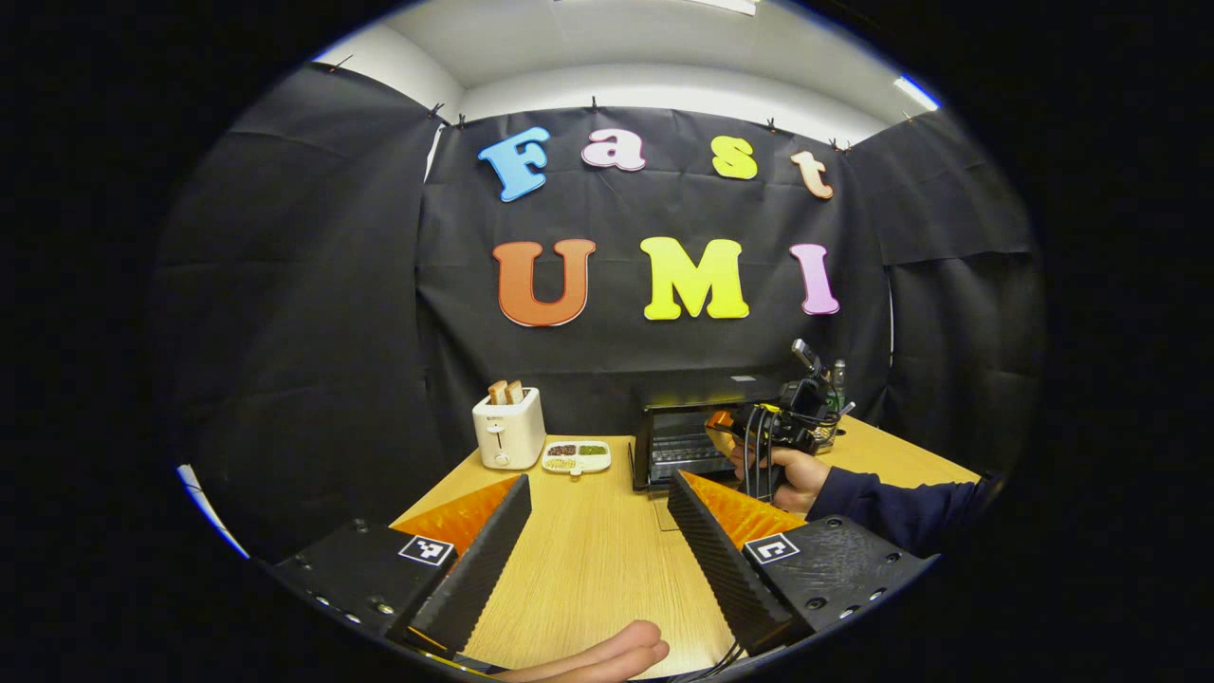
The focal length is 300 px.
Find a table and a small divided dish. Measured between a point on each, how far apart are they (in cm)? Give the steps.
Table: at (588, 550), depth ~ 32.6 cm
Small divided dish: at (577, 456), depth ~ 60.8 cm
Difference in the image plane ~ 6.1 cm
Depth difference = 60.8 - 32.6 = 28.2 cm
Straight-line distance = sqrt(difference in the image plane**2 + depth difference**2) = sqrt(6.1**2 + 28.2**2) = 28.9 cm
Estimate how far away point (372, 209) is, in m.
0.546
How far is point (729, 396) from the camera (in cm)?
48.2
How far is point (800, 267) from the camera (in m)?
0.827
